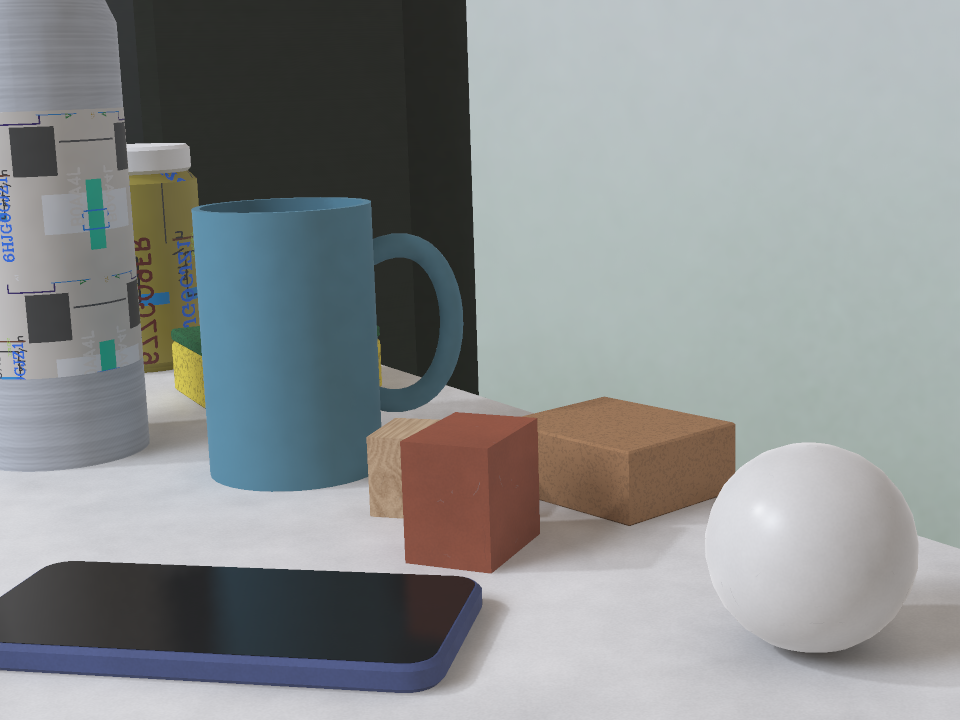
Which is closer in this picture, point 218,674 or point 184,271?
point 218,674

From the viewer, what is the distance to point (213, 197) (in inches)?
113.27

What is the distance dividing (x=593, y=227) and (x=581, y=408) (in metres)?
0.589

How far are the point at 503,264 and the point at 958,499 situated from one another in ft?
1.676

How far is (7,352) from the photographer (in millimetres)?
585

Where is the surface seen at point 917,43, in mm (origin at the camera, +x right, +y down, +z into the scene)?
(260, -188, 835)

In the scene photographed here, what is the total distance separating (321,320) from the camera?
21.44 inches

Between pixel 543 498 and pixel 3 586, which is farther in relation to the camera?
pixel 543 498

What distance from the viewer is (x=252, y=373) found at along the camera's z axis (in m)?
0.546

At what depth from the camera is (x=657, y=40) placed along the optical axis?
103.4 centimetres

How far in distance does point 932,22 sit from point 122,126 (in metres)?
0.483

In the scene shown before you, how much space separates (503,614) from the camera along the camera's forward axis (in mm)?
419

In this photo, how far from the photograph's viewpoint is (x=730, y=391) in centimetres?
101.6

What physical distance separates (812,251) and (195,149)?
2101 millimetres

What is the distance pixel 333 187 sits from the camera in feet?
9.901

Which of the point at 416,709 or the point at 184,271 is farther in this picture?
the point at 184,271

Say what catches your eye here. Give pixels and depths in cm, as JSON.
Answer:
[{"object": "block", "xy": [470, 491], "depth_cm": 45.1}, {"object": "ball", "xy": [811, 547], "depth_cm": 35.6}]

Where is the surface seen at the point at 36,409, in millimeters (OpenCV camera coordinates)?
(-186, 21, 589)
